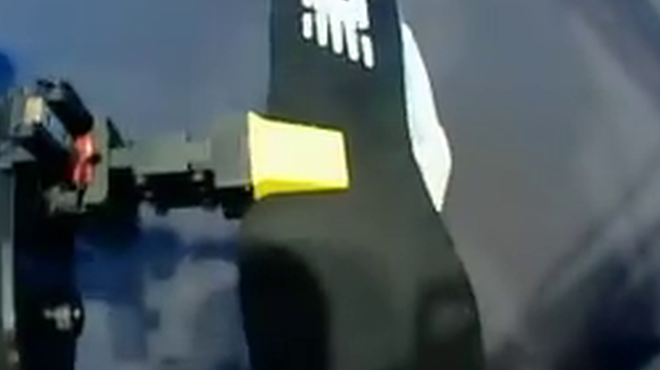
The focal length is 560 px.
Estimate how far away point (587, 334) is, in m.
0.41
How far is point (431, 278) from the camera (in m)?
0.20
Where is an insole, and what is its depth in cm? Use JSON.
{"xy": [365, 294], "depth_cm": 20.0}
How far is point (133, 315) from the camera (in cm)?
43.2
